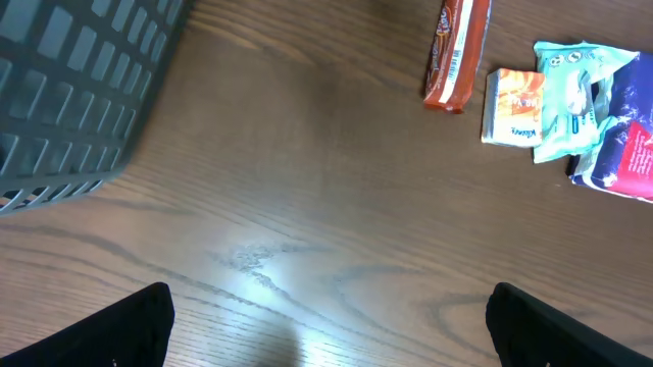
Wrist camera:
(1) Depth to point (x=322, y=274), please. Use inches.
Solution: 13.6 in.
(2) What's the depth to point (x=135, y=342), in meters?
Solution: 0.079 m.
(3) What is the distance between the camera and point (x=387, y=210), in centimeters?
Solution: 35.2 cm.
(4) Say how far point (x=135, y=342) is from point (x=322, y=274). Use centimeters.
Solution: 27.6 cm.
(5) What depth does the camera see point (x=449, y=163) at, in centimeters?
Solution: 35.7 cm.
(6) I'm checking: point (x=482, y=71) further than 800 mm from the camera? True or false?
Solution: False.
